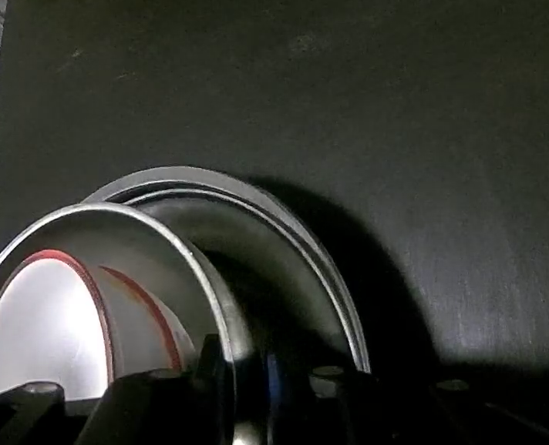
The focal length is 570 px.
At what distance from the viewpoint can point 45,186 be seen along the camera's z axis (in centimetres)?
30.9

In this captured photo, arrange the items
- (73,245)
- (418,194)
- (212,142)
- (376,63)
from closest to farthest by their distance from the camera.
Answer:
(73,245)
(418,194)
(376,63)
(212,142)

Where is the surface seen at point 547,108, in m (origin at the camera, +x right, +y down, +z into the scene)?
(0.095, -0.039, 0.181)

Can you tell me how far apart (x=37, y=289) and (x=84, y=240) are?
0.024 metres

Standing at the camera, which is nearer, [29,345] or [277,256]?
[29,345]

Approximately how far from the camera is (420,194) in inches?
7.81

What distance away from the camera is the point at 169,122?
269mm

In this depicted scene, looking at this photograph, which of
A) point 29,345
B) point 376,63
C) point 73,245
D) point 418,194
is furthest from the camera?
point 376,63

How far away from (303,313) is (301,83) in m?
0.107

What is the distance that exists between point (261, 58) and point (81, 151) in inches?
4.59

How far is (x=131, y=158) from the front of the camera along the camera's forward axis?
276 mm

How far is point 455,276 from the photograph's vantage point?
185 mm

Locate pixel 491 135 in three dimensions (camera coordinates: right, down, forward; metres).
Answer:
(0.076, -0.030, 0.189)

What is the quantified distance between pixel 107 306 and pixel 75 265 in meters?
0.017

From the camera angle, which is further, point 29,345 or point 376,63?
point 376,63

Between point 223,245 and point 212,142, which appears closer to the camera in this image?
point 223,245

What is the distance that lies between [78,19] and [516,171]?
280 mm

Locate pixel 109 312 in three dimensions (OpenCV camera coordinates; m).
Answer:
(-0.041, 0.023, 0.139)

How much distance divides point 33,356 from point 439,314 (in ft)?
0.422

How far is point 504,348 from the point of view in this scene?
17.1cm

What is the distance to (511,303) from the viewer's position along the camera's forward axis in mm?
174

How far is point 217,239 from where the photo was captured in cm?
18.8

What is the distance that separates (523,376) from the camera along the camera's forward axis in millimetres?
166
